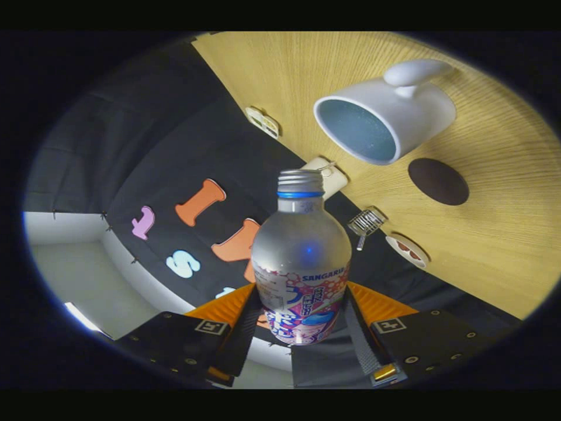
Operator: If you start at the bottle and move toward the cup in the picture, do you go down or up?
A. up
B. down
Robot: A
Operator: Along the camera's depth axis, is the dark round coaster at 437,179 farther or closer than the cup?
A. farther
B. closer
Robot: A
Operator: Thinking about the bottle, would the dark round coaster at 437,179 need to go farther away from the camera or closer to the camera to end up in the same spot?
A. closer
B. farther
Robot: A
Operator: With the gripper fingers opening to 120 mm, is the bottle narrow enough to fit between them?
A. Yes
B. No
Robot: A
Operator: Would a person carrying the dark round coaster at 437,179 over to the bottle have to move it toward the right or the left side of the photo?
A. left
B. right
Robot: A
